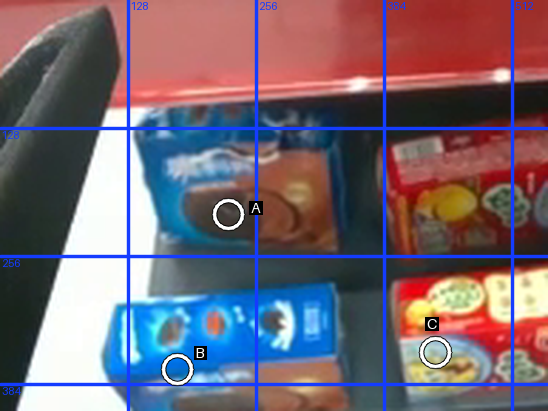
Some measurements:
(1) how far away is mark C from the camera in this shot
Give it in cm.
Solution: 52.3
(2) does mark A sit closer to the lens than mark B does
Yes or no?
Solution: No
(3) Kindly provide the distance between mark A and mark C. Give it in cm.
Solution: 17.3
